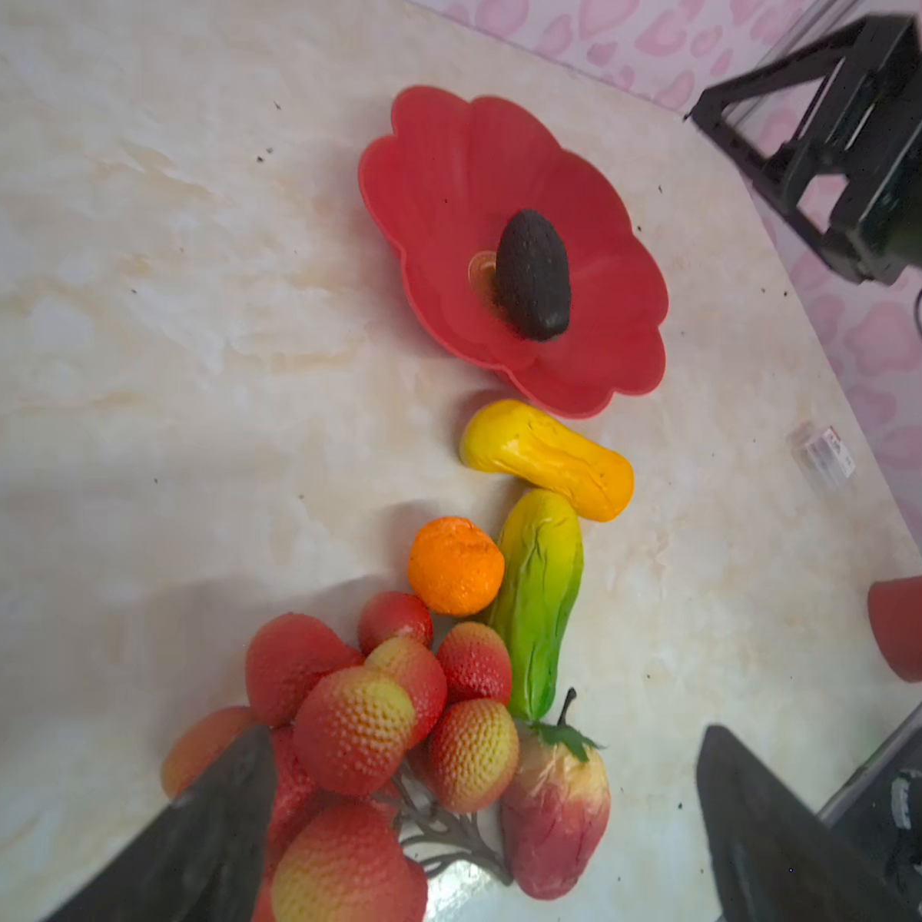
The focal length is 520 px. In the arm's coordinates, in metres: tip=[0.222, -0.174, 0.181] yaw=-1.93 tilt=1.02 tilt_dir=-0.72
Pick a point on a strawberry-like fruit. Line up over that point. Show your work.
Strawberry-like fruit: at (298, 651)
Going straight down, the gripper lands at: (344, 748)
Error right in the picture ≈ -0.012 m
Error up in the picture ≈ 0.030 m
Picture right, in the arm's axes = (cos(yaw), sin(yaw)) = (cos(-1.93), sin(-1.93)) = (-0.352, -0.936)
Picture up, in the arm's axes = (-sin(yaw), cos(yaw)) = (0.936, -0.352)
Move = error right × picture right + error up × picture up = -0.012 × (-0.352, -0.936) + 0.030 × (0.936, -0.352) = (0.032, 0.001) m
Target = tip + move = (0.222, -0.174) + (0.032, 0.001) = (0.254, -0.173) m
Length of the move = √(0.032² + 0.001²) = 0.032 m
Already lined up (within 0.02 m)? 0.032 ≥ 0.02, so no
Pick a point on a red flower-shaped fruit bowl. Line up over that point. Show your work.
Red flower-shaped fruit bowl: at (467, 161)
Going straight down, the gripper lands at: (344, 748)
Error right in the picture ≈ 0.071 m
Error up in the picture ≈ 0.372 m
Picture right, in the arm's axes = (cos(yaw), sin(yaw)) = (cos(-1.93), sin(-1.93)) = (-0.352, -0.936)
Picture up, in the arm's axes = (-sin(yaw), cos(yaw)) = (0.936, -0.352)
Move = error right × picture right + error up × picture up = 0.071 × (-0.352, -0.936) + 0.372 × (0.936, -0.352) = (0.323, -0.197) m
Target = tip + move = (0.222, -0.174) + (0.323, -0.197) = (0.545, -0.371) m
Length of the move = √(0.323² + (-0.197)²) = 0.378 m
Already lined up (within 0.02 m)? 0.378 ≥ 0.02, so no
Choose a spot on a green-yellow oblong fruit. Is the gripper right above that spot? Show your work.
Green-yellow oblong fruit: at (528, 612)
Going straight down, the gripper lands at: (344, 748)
Error right in the picture ≈ 0.101 m
Error up in the picture ≈ 0.054 m
Picture right, in the arm's axes = (cos(yaw), sin(yaw)) = (cos(-1.93), sin(-1.93)) = (-0.352, -0.936)
Picture up, in the arm's axes = (-sin(yaw), cos(yaw)) = (0.936, -0.352)
Move = error right × picture right + error up × picture up = 0.101 × (-0.352, -0.936) + 0.054 × (0.936, -0.352) = (0.015, -0.114) m
Target = tip + move = (0.222, -0.174) + (0.015, -0.114) = (0.237, -0.288) m
Length of the move = √(0.015² + (-0.114)²) = 0.115 m
Lined up (within 0.02 m)? 0.115 ≥ 0.02, so no
